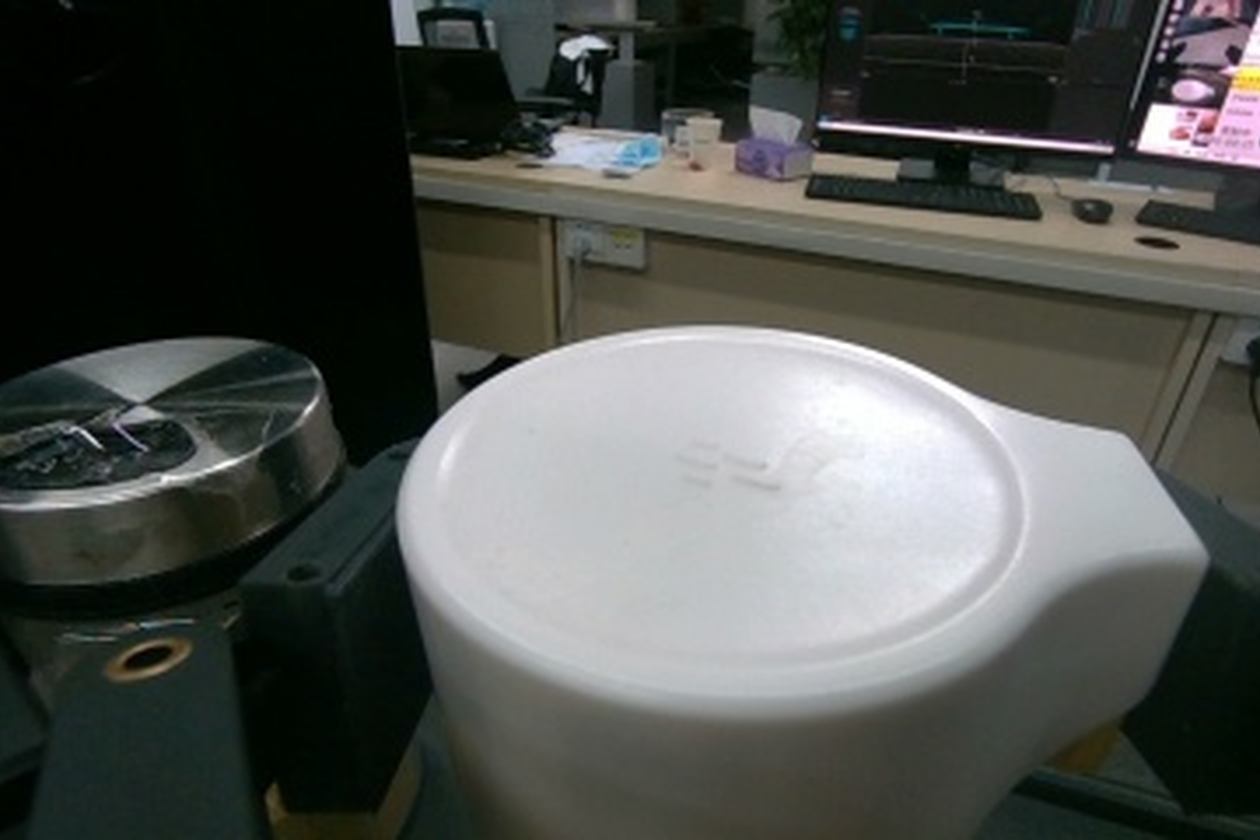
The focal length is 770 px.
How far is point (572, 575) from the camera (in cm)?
6.2
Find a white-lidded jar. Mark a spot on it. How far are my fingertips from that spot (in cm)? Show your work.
Where the fingertips would meet: at (742, 465), depth ~ 11.2 cm
White-lidded jar: at (764, 526), depth ~ 6.7 cm
Ahead = object depth - fingertip depth = 6.7 - 11.2 = -4.5 cm
Right of the fingertips ~ -0.2 cm
Down from the fingertips ~ 0.3 cm
Straight-line distance = sqrt(ahead**2 + right**2 + down**2) = sqrt((-4.5)**2 + (-0.2)**2 + 0.3**2) = 4.5 cm
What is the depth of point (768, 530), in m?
0.07
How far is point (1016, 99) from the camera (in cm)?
156.3
